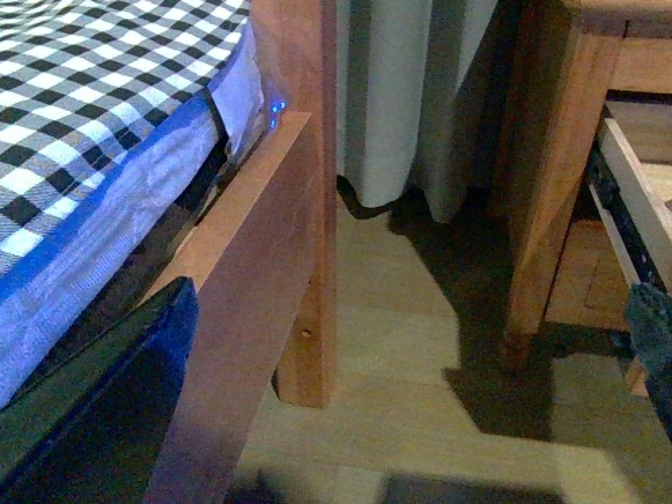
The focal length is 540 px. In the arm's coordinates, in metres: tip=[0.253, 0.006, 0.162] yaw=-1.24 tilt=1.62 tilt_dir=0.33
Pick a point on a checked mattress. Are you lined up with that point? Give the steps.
Checked mattress: pixel (50, 99)
Where the gripper would land if lowered straight down: below the image
Gap right in the image ≈ -0.138 m
Gap up in the image ≈ 0.135 m
Image right, in the arm's axes = (cos(yaw), sin(yaw)) = (cos(-1.24), sin(-1.24)) = (0.325, -0.946)
Image up, in the arm's axes = (-sin(yaw), cos(yaw)) = (0.946, 0.325)
Move = gap right × image right + gap up × image up = -0.138 × (0.325, -0.946) + 0.135 × (0.946, 0.325) = (0.083, 0.174) m
Target = tip + move = (0.253, 0.006) + (0.083, 0.174) = (0.336, 0.180) m
Distance to move = √(0.083² + 0.174²) = 0.193 m
Lined up (within 0.02 m)? 0.193 ≥ 0.02, so no
